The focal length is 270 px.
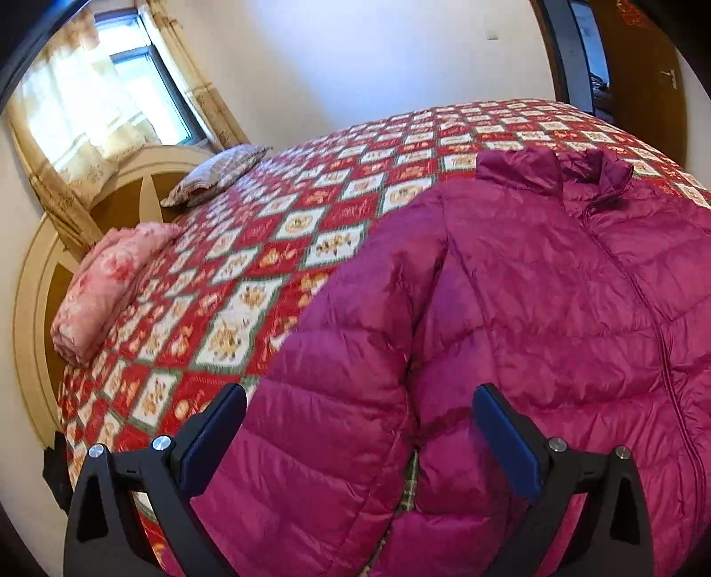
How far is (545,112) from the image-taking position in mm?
562

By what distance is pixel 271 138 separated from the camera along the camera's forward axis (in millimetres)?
1941

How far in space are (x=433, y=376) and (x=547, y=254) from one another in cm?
13.8

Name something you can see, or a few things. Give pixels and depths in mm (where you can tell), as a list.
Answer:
- red patchwork quilt (276, 249): 425 mm
- magenta puffer jacket (533, 311): 144 mm
- folded pink blanket (107, 289)

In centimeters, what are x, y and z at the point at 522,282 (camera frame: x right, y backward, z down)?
(11.0, -15.9, -1.5)

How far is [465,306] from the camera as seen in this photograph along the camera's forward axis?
157mm

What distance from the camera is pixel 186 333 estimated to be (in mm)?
337

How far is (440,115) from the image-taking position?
79.2cm

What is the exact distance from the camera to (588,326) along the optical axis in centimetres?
13.3

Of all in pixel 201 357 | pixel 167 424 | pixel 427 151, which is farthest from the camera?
pixel 427 151

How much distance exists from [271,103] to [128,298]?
197.2 cm

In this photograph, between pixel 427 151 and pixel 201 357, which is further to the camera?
pixel 427 151

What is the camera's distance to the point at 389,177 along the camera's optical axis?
0.460 m

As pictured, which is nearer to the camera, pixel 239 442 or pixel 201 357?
pixel 239 442

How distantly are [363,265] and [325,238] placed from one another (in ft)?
0.634

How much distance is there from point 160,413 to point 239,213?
1.815 ft

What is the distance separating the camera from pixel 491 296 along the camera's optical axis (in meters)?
0.154

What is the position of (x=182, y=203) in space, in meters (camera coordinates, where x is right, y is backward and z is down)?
(-0.941, -1.171, -0.550)
